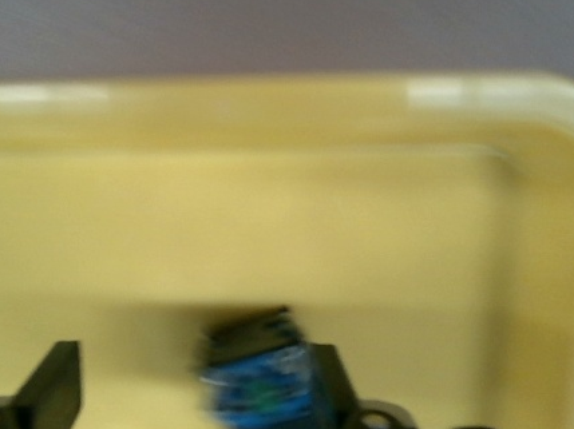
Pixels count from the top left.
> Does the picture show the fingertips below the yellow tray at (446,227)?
yes
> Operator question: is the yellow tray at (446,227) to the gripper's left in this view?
no
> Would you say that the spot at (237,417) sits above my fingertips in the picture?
no
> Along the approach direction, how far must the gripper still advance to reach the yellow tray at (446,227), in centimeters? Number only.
2.3
